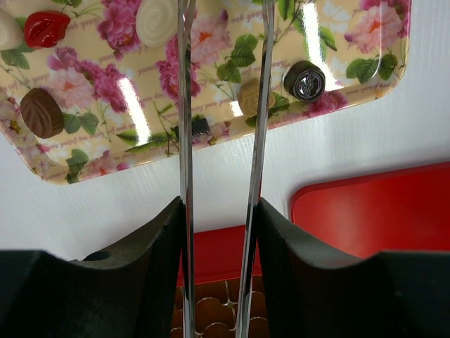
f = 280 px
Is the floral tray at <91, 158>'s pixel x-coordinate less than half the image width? yes
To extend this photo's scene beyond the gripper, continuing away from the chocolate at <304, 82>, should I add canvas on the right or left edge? left
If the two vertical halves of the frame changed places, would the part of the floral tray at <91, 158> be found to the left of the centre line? no
